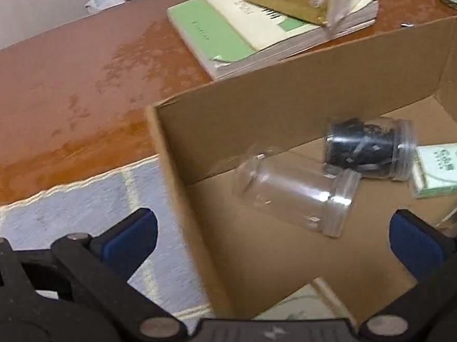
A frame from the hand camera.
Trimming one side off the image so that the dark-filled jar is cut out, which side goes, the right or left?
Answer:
right
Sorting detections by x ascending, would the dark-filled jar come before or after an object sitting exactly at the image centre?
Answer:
after
